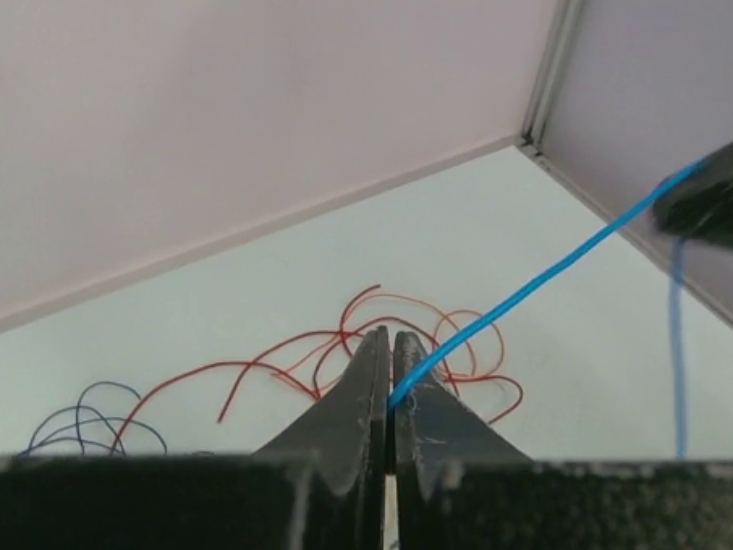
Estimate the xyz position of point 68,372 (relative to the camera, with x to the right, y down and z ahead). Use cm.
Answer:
(-30.3, 10.0, 65.9)

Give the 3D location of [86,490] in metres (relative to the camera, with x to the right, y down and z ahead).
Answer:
(-0.015, 0.012, 0.035)

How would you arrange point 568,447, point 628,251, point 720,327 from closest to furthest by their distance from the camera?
point 568,447 → point 720,327 → point 628,251

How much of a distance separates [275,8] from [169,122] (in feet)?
0.518

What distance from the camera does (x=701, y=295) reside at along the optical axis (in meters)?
0.797

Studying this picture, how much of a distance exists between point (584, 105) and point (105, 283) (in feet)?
2.295

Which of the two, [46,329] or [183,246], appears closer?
[46,329]

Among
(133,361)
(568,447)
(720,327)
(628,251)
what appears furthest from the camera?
(628,251)

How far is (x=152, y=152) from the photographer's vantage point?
67.0 centimetres

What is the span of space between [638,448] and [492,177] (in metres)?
0.440

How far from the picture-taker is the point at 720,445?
63.9cm

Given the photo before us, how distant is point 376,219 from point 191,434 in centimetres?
36.5

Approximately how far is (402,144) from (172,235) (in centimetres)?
33.0

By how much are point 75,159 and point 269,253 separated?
0.803 ft

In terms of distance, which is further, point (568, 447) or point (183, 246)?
point (183, 246)

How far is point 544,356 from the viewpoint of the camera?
0.704 meters

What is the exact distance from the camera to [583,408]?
0.661 metres

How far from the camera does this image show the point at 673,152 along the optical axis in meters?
0.820

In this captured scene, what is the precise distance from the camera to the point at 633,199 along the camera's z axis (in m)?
0.907

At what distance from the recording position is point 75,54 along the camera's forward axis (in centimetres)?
56.1

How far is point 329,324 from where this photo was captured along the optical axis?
71.8 cm

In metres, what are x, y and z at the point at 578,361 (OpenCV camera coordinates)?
(0.239, 0.098, 0.701)

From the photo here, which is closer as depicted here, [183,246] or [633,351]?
[633,351]
